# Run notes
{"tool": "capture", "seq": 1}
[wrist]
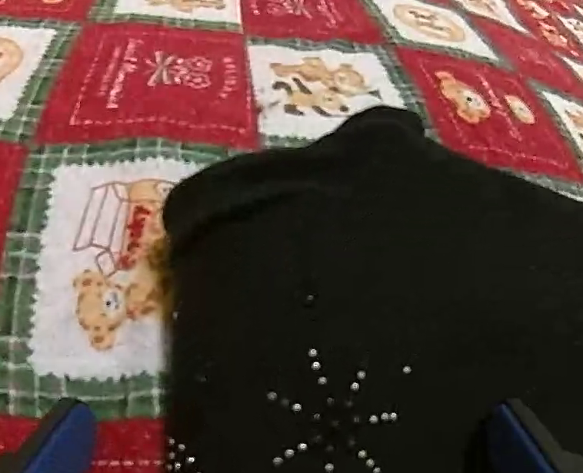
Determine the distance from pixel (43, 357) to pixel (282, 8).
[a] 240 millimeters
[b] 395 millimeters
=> [a] 240 millimeters
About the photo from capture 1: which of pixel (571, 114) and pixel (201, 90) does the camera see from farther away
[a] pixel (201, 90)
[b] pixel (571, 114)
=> [b] pixel (571, 114)
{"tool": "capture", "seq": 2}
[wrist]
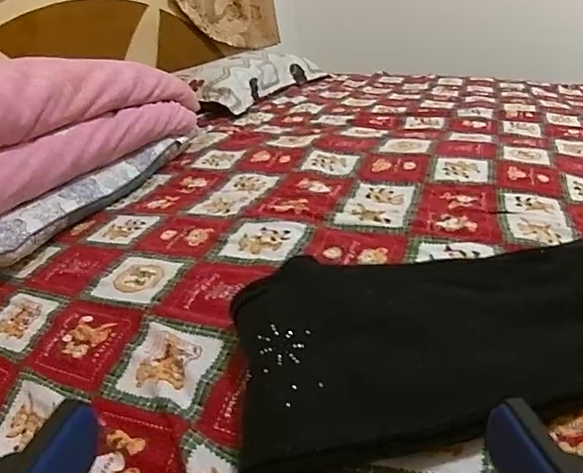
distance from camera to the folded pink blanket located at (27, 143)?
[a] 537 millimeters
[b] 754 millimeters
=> [a] 537 millimeters
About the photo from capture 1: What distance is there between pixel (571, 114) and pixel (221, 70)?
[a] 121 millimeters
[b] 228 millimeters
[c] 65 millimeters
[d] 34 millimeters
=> [b] 228 millimeters
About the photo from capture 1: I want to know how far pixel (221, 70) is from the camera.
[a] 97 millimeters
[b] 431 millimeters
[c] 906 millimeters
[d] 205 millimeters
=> [d] 205 millimeters
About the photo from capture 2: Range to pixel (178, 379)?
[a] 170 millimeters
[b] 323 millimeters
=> [b] 323 millimeters
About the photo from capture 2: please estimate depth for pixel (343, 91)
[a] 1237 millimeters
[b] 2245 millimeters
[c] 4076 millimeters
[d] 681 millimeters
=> [a] 1237 millimeters
